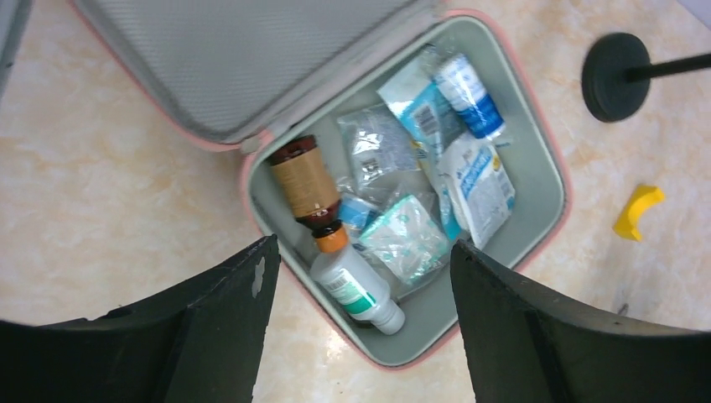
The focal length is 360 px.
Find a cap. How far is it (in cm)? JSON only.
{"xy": [329, 235], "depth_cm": 31.0}
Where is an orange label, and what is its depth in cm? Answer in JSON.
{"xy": [307, 182], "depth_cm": 29.0}
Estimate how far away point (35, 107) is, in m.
0.264
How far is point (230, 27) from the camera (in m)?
0.251
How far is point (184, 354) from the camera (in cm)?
7.3
